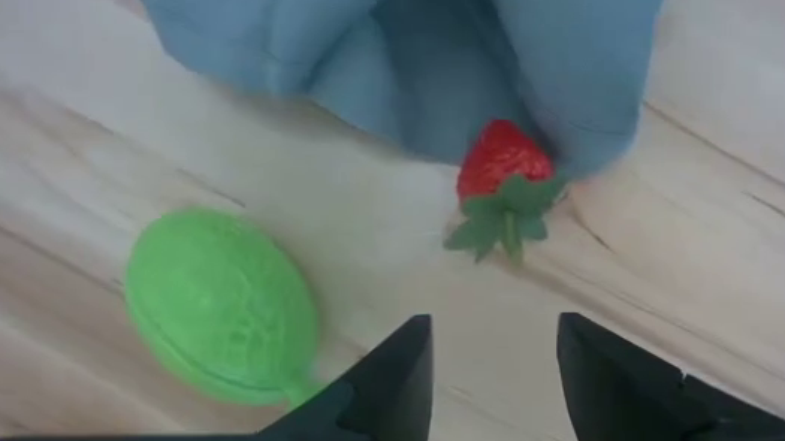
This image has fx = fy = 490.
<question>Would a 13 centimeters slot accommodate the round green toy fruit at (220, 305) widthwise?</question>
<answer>yes</answer>
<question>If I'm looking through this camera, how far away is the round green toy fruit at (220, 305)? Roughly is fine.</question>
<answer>0.14 meters</answer>
